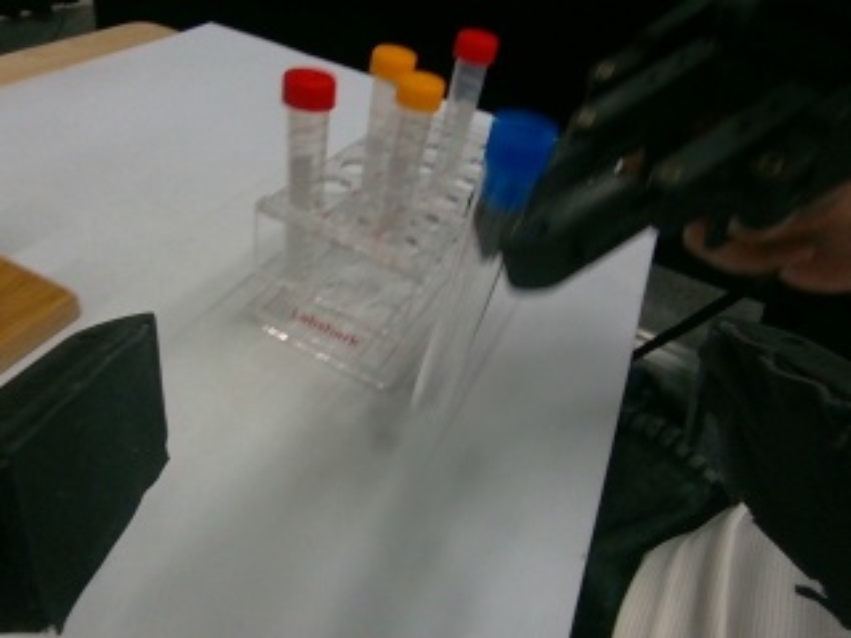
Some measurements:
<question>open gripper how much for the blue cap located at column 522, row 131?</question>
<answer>Close to 0.6 in.</answer>
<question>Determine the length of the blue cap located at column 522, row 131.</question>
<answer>Probably 1.0 in.</answer>
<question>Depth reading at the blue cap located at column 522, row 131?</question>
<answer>That's 5.5 in.</answer>
